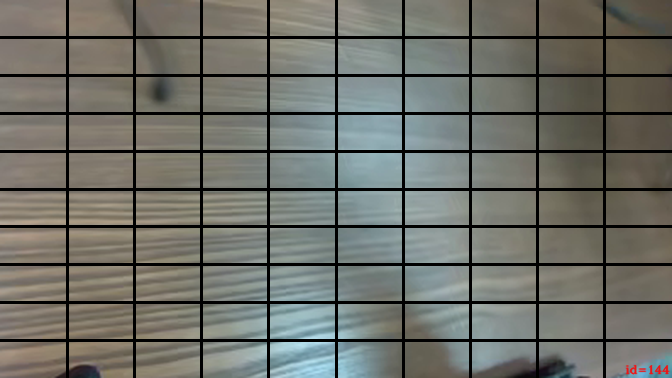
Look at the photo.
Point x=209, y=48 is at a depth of 36.1 centimeters.
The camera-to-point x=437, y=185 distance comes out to 49.5 centimeters.
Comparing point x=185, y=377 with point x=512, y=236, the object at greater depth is point x=512, y=236.
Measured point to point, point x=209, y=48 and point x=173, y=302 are 17.2 centimeters apart.
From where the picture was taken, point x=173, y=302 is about 37.4 centimeters away.
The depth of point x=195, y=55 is 35.7 centimeters.
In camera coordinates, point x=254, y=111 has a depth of 38.5 centimeters.
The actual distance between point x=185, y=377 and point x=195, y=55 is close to 22.3 centimeters.
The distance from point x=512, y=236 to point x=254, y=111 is 31.9 centimeters.
